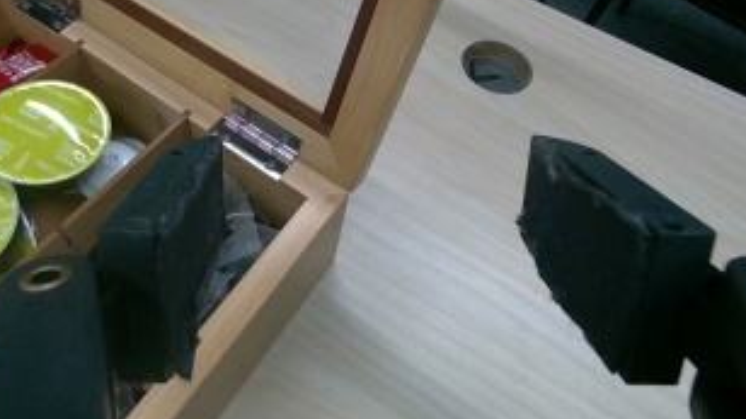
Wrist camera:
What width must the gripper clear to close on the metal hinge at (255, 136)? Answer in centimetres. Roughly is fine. That'd be about 2 centimetres.
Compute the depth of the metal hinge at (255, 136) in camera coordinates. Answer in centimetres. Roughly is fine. It's 23 centimetres away.
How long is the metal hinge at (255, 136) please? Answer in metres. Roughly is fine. 0.04 metres or so.
